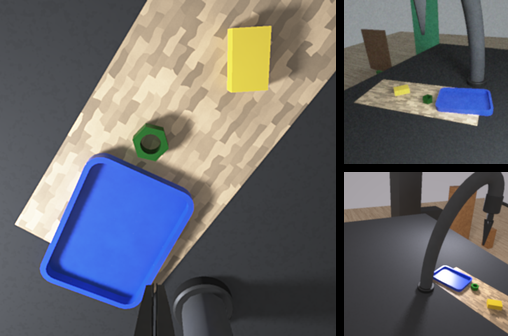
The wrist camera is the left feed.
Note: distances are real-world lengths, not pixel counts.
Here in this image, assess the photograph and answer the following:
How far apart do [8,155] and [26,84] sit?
0.308 ft

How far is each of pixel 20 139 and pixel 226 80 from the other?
26.0cm

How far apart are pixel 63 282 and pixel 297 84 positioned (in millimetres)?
399

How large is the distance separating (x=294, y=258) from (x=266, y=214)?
8.7cm

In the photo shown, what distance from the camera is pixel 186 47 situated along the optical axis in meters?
0.37

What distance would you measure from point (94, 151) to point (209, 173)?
149 millimetres

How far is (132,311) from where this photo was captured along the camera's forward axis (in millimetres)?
502

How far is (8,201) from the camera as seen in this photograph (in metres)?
0.43

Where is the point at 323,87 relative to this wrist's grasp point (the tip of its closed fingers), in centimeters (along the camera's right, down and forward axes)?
(19.1, -15.6, 23.0)

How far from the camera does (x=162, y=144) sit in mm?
390

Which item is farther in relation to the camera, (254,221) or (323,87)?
(254,221)

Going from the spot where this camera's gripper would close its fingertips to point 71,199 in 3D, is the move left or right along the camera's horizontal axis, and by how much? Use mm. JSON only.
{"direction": "left", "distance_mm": 115}

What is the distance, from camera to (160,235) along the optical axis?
45.3 cm

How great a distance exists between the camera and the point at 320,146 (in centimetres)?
42.0

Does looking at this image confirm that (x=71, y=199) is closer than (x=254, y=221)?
Yes

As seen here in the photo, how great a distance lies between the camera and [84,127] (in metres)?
0.40

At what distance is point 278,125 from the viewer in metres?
0.41

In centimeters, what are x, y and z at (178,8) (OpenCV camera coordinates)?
(1.2, -17.3, 35.8)

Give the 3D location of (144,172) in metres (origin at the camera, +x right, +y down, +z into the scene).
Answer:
(-0.030, 0.006, 0.413)

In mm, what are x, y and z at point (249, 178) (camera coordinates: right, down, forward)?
(106, 14, 432)

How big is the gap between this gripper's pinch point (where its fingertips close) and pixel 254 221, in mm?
316

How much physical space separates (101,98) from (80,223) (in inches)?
6.71

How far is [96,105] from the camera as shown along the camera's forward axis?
15.42 inches
